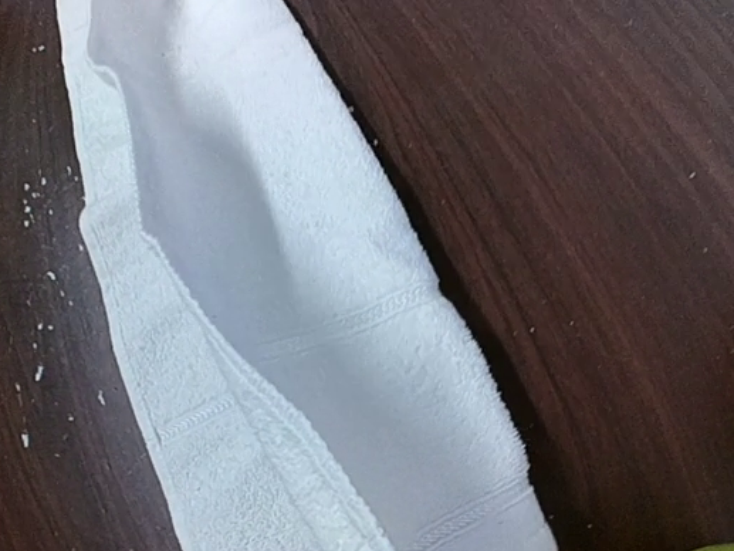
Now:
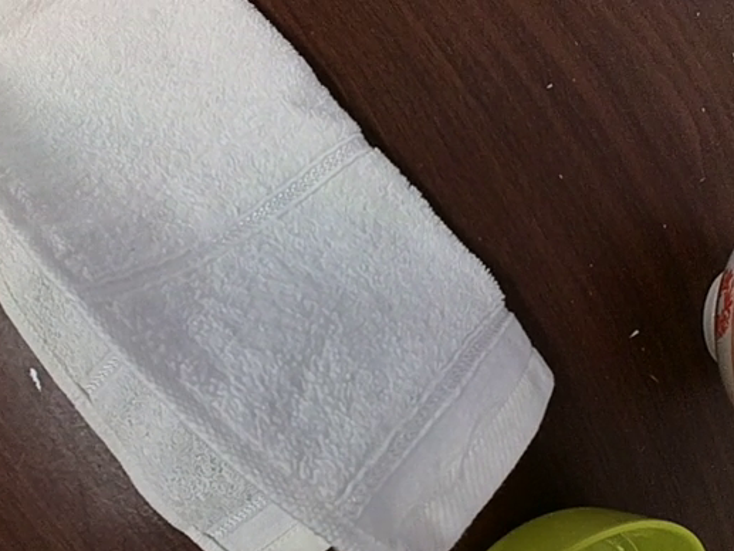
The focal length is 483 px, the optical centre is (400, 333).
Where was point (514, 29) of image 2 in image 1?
[662, 128]
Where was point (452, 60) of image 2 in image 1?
[617, 151]
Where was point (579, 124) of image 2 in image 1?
[718, 207]
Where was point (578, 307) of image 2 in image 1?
[723, 361]
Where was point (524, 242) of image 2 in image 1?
[679, 302]
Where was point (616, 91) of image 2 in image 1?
out of view
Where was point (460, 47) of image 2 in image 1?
[623, 141]
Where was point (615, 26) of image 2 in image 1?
out of view
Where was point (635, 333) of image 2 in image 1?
out of view
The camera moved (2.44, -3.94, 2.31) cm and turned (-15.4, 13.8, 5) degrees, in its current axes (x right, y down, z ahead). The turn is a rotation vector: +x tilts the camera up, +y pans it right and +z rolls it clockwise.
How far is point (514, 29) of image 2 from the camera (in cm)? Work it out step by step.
In image 1: (662, 128)
Lens distortion: too large to triangulate
Estimated depth ≈ 16.2 cm
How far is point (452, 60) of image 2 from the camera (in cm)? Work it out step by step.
In image 1: (617, 151)
Lens distortion: too large to triangulate
Estimated depth ≈ 15.8 cm
